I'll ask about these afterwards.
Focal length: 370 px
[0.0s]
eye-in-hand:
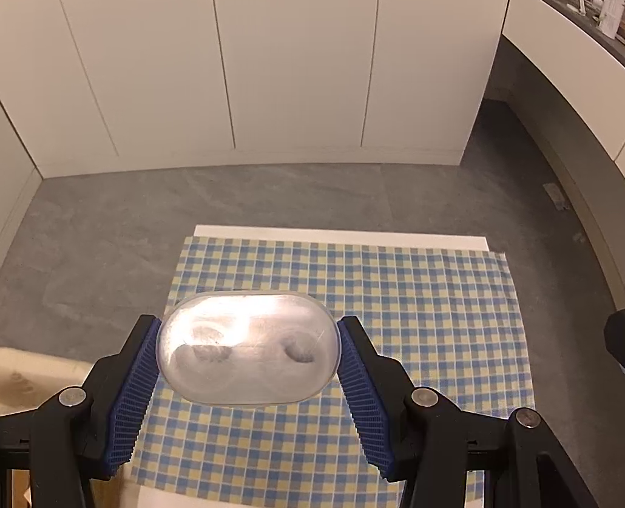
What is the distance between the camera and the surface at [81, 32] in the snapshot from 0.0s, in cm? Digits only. 81.9
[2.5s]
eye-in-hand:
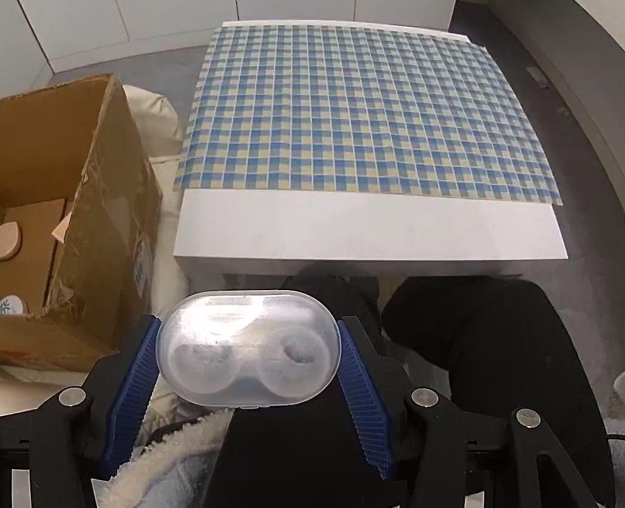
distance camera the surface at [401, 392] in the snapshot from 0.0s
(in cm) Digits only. 8.7
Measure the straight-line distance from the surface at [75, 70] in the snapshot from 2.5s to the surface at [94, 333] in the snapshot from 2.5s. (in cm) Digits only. 157.5
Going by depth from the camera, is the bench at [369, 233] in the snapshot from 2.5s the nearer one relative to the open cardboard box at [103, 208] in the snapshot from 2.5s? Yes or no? No
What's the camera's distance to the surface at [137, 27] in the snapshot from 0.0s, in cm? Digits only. 85.3
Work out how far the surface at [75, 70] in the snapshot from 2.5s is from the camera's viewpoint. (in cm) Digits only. 125.3
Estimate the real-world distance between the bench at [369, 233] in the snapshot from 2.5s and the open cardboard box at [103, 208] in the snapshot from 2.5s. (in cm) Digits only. 29.7
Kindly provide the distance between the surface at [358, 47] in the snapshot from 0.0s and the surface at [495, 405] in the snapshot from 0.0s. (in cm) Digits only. 98.9
